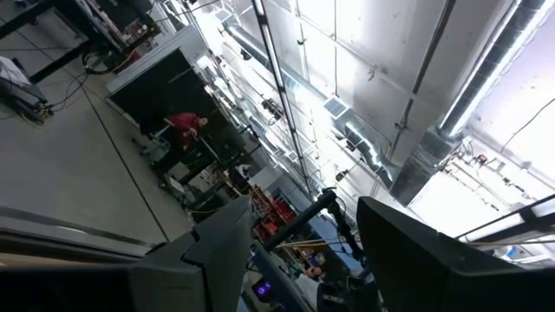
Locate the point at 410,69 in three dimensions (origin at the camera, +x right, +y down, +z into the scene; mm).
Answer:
(1200, -828, 2569)

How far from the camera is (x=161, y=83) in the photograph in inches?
166.36

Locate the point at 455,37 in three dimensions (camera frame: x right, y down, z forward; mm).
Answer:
(1277, -889, 2022)

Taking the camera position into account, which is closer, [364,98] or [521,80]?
[521,80]

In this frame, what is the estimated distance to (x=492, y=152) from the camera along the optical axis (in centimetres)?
240.8

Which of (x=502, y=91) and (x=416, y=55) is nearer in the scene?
(x=502, y=91)

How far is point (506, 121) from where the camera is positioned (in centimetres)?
213.3

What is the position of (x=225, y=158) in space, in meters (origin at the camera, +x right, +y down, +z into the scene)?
(-0.839, -0.024, 4.286)

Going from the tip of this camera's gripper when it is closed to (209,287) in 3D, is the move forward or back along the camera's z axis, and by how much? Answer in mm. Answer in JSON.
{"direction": "back", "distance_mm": 50}

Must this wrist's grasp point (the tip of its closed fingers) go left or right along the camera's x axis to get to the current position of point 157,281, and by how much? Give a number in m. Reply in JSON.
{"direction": "left", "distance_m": 0.028}

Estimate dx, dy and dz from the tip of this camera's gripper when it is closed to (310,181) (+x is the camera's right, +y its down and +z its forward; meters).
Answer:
(0.498, 0.353, 4.686)

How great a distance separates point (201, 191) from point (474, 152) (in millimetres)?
3544

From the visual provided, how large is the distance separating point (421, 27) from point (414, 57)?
29.3 centimetres

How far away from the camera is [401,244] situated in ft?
0.239

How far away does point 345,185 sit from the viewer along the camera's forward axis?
4.656 meters

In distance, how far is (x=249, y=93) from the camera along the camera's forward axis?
16.027 ft

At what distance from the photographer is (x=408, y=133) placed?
3169 mm

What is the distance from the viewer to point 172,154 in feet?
14.076

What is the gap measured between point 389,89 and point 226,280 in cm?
321.9

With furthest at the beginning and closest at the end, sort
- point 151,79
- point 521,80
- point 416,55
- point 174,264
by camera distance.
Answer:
point 151,79, point 416,55, point 521,80, point 174,264

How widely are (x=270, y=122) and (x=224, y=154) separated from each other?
3.362 ft

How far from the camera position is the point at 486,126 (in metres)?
2.298

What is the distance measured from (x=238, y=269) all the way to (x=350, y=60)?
11.176 feet

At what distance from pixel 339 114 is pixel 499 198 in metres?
2.033

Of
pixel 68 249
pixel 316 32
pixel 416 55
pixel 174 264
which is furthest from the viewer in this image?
pixel 316 32

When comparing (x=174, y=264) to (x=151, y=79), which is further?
(x=151, y=79)

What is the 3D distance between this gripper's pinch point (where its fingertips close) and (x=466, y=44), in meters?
2.452
